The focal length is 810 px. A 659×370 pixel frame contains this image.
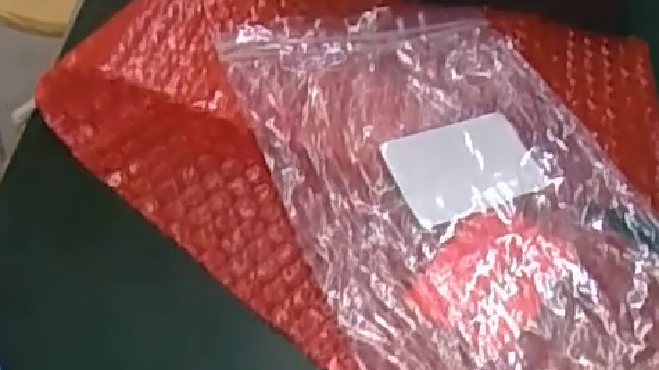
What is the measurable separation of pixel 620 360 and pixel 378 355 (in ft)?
0.313

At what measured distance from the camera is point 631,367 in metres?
0.307

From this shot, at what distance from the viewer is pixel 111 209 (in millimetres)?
371

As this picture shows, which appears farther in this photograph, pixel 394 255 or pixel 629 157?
pixel 629 157

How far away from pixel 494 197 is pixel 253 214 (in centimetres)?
11.0

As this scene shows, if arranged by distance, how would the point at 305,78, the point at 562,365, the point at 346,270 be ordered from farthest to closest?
1. the point at 305,78
2. the point at 346,270
3. the point at 562,365

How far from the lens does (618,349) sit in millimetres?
312

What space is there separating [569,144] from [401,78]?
0.092 metres

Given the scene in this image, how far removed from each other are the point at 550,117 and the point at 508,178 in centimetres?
4.6

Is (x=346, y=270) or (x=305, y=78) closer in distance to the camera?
(x=346, y=270)

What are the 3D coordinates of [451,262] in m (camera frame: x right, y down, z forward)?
(0.053, 0.034, 0.346)

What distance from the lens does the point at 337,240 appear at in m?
0.352

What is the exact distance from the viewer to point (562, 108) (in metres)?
0.400

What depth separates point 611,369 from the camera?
0.308 metres

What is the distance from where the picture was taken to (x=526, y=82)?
0.425 metres

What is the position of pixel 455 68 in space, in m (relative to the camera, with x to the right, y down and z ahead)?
(0.068, -0.062, 0.427)

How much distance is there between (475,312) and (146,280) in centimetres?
13.7

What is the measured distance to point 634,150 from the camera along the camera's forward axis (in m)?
0.405

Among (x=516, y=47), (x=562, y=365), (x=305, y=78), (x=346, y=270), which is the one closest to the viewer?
(x=562, y=365)

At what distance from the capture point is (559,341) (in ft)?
1.050

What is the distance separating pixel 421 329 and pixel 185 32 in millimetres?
186

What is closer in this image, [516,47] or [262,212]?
[262,212]

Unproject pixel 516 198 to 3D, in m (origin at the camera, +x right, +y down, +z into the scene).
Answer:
(0.087, 0.007, 0.369)
